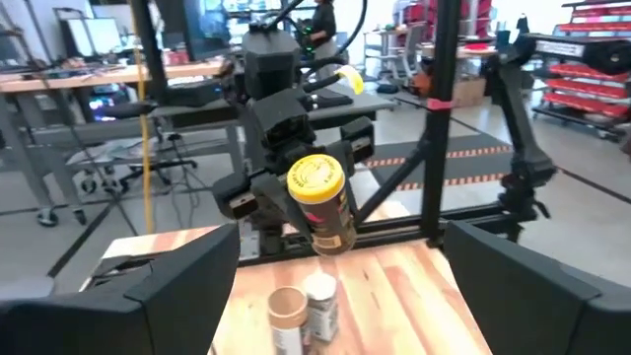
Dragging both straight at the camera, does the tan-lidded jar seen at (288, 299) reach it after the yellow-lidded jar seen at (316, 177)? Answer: yes
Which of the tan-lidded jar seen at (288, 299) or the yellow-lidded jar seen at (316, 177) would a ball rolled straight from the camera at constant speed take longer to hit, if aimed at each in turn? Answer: the tan-lidded jar
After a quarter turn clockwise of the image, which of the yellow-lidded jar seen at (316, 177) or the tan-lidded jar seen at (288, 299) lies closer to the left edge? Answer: the tan-lidded jar
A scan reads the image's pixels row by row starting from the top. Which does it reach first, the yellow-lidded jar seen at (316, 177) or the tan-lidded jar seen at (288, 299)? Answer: the yellow-lidded jar
